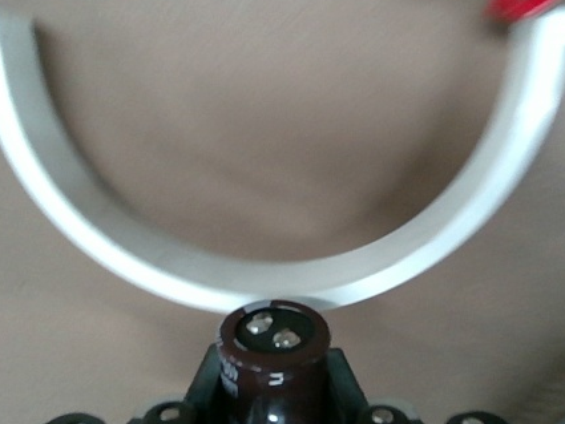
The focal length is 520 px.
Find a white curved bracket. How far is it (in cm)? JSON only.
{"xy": [165, 266], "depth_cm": 17.0}
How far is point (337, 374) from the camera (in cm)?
14.1
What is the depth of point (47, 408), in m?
0.205
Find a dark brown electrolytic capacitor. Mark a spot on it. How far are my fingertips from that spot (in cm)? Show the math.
Where the fingertips would meet: at (277, 393), depth ≈ 16.4 cm
Dark brown electrolytic capacitor: at (271, 342), depth ≈ 13.5 cm
Ahead = object depth − fingertip depth = 13.5 − 16.4 = -2.9 cm
Right of the fingertips ≈ 0.0 cm
Down from the fingertips ≈ -2.5 cm
Total distance = √(ahead² + right² + down²) = √((-2.9)² + 0.0² + (-2.5)²) = 3.8 cm
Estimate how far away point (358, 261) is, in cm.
17.4
